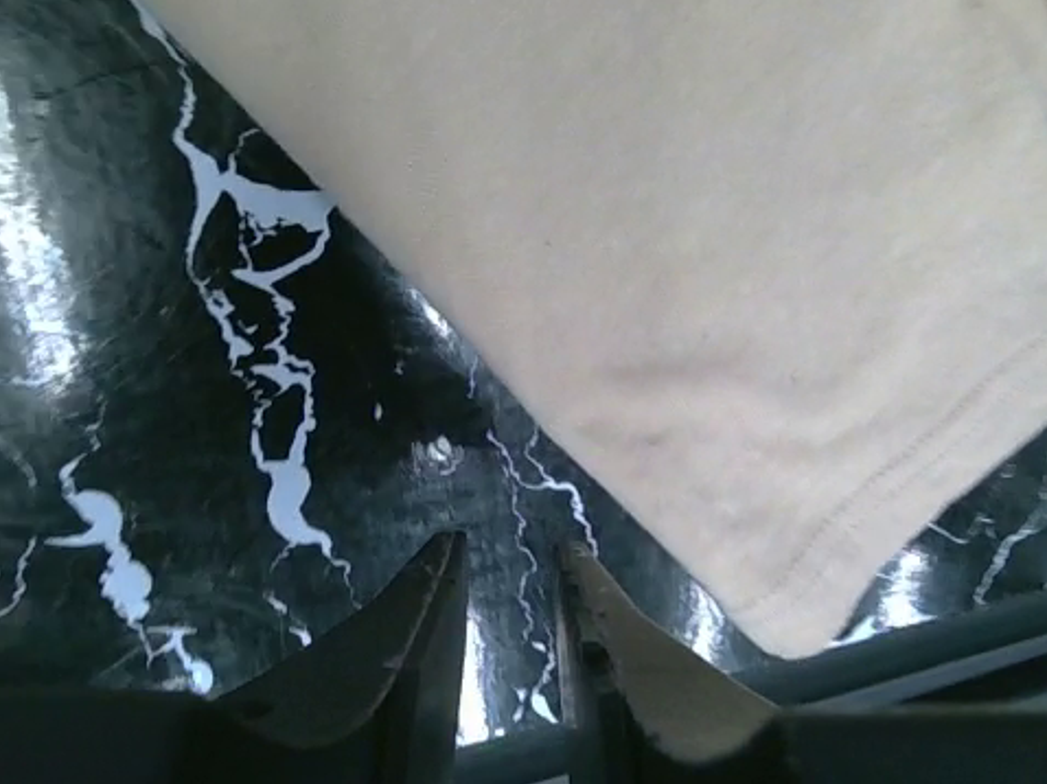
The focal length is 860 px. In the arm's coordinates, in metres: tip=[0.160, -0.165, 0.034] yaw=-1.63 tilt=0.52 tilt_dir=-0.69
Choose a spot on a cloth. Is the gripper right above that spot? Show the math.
Cloth: at (752, 189)
Where the gripper would land: (468, 490)
Error right in the picture: about 0.055 m
Error up in the picture: about 0.057 m
Picture right, in the arm's axes = (cos(yaw), sin(yaw)) = (cos(-1.63), sin(-1.63)) = (-0.059, -0.998)
Picture up, in the arm's axes = (-sin(yaw), cos(yaw)) = (0.998, -0.059)
Move = error right * picture right + error up * picture up = 0.055 * (-0.059, -0.998) + 0.057 * (0.998, -0.059) = (0.054, -0.058) m
Goal = tip + move = (0.160, -0.165) + (0.054, -0.058) = (0.214, -0.223) m
Length of the move = sqrt(0.054^2 + (-0.058)^2) = 0.079 m
Lined up (within 0.02 m)? 0.079 >= 0.02, so no
